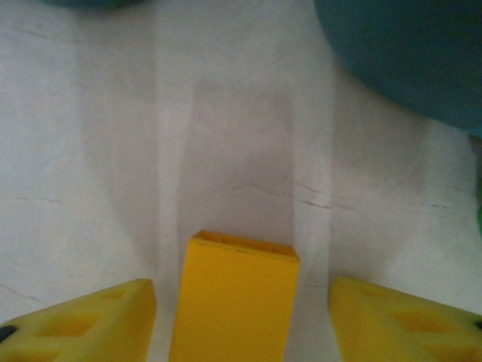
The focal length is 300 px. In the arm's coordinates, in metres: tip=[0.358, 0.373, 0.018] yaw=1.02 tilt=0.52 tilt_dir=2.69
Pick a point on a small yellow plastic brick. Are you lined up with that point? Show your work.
Small yellow plastic brick: pixel (236, 302)
Spot straight below the gripper: (242, 293)
Error right in the image ≈ -0.001 m
Error up in the image ≈ 0.002 m
Image right, in the arm's axes = (cos(yaw), sin(yaw)) = (cos(1.02), sin(1.02)) = (0.523, 0.852)
Image up, in the arm's axes = (-sin(yaw), cos(yaw)) = (-0.852, 0.523)
Move = error right × image right + error up × image up = -0.001 × (0.523, 0.852) + 0.002 × (-0.852, 0.523) = (-0.002, 0.000) m
Goal = tip + move = (0.358, 0.373) + (-0.002, 0.000) = (0.356, 0.373) m
Distance to move = √((-0.002)² + 0.000²) = 0.002 m
Lined up (within 0.02 m)? 0.002 < 0.02, so yes
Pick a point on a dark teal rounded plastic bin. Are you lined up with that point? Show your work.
Dark teal rounded plastic bin: pixel (407, 53)
Spot straight below the gripper: (242, 293)
Error right in the image ≈ 0.036 m
Error up in the image ≈ 0.057 m
Image right, in the arm's axes = (cos(yaw), sin(yaw)) = (cos(1.02), sin(1.02)) = (0.523, 0.852)
Image up, in the arm's axes = (-sin(yaw), cos(yaw)) = (-0.852, 0.523)
Move = error right × image right + error up × image up = 0.036 × (0.523, 0.852) + 0.057 × (-0.852, 0.523) = (-0.030, 0.060) m
Goal = tip + move = (0.358, 0.373) + (-0.030, 0.060) = (0.328, 0.433) m
Distance to move = √((-0.030)² + 0.060²) = 0.067 m
Lined up (within 0.02 m)? 0.067 ≥ 0.02, so no
